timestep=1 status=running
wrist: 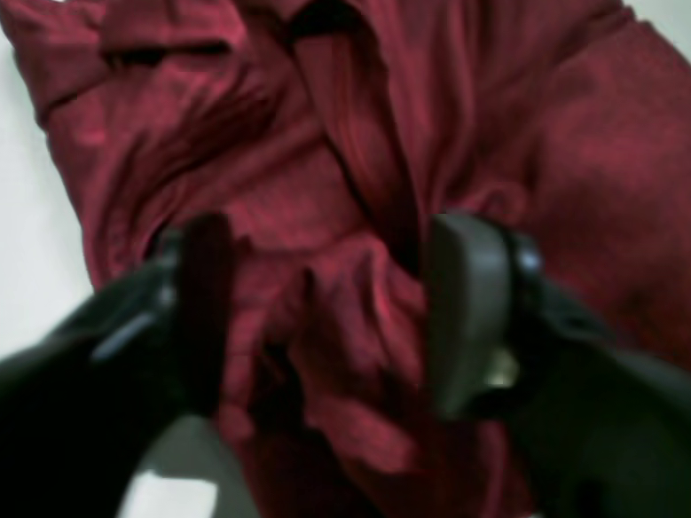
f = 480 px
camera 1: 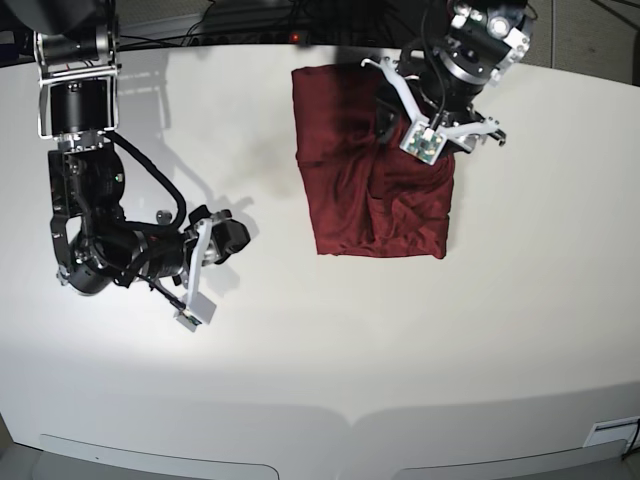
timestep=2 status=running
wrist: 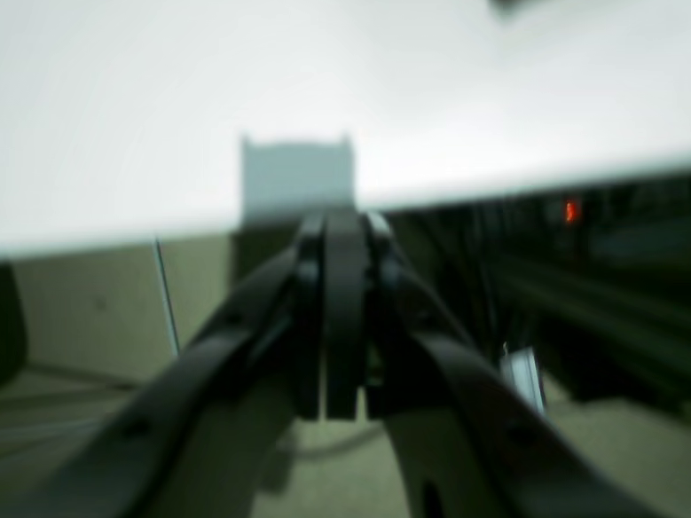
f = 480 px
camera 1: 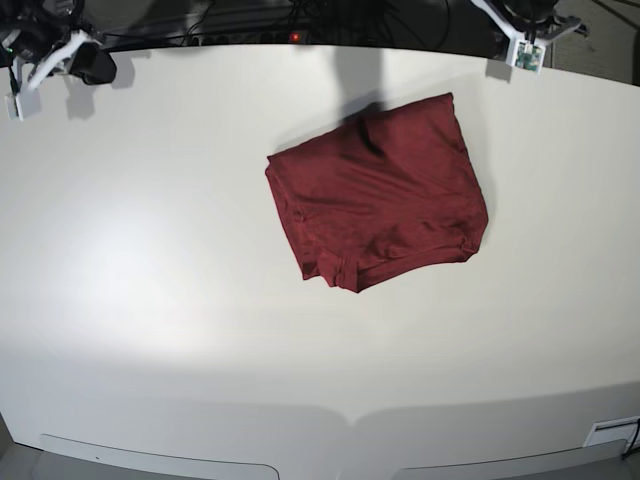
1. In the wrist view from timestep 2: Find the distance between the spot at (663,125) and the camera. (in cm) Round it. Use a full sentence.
Relative to the camera, the spot at (663,125) sits at a depth of 14 cm.
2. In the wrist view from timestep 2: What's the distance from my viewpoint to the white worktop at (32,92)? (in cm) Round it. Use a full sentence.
From where the picture was taken, the white worktop at (32,92) is about 16 cm away.
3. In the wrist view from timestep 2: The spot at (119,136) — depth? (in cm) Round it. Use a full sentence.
The scene depth at the spot at (119,136) is 16 cm.
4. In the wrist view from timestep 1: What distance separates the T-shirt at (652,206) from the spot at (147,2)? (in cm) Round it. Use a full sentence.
The T-shirt at (652,206) and the spot at (147,2) sit about 17 cm from each other.
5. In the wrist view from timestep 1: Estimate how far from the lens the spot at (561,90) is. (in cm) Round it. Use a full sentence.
The z-distance from the camera to the spot at (561,90) is 16 cm.
